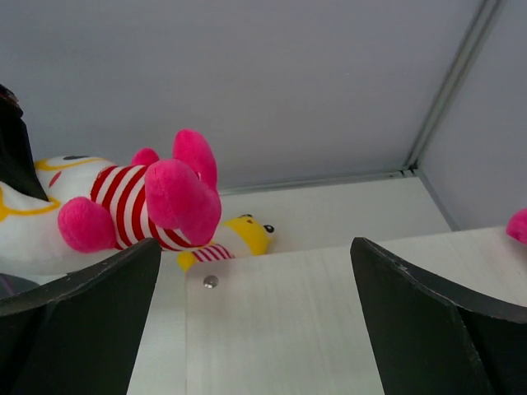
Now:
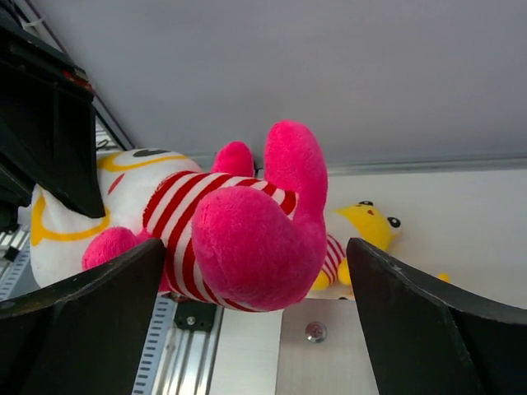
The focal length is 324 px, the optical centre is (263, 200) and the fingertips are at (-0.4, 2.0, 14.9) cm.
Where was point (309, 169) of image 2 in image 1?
[205, 159]
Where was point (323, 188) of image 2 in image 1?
[214, 172]
